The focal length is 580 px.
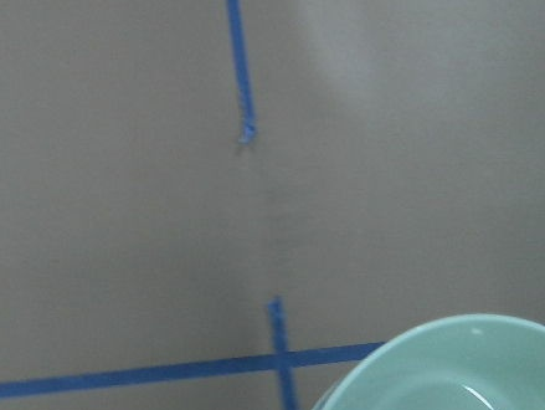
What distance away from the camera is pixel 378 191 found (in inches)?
15.81

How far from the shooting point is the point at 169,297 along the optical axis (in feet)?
1.248

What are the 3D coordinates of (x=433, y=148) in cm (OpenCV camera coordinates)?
(11.3, -3.9, 41.3)

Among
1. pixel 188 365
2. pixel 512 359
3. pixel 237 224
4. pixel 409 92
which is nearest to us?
pixel 512 359

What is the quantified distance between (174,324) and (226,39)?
0.696 feet

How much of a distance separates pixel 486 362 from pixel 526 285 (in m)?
0.200

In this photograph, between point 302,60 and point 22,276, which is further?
point 302,60

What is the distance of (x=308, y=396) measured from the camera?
1.189 ft

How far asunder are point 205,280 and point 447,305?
0.529 ft

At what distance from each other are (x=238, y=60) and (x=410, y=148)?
139mm

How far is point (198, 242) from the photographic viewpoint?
1.283 feet

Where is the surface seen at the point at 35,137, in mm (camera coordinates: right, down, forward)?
(-169, -48, 406)

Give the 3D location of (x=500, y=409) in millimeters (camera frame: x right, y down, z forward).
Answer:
(87, 78, 221)

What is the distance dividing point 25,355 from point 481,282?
0.995 ft

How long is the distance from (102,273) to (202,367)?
0.302 ft

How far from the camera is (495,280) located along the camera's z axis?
0.390 meters

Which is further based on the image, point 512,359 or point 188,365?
point 188,365

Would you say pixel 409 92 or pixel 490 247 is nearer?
pixel 490 247

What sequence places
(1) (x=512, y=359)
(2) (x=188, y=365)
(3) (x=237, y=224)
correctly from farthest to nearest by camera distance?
(3) (x=237, y=224), (2) (x=188, y=365), (1) (x=512, y=359)

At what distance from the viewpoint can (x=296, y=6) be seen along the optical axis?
439mm

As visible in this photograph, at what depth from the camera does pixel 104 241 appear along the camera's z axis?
15.29 inches

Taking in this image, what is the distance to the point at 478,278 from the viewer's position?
38.9 cm

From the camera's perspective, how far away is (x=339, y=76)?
0.425 m
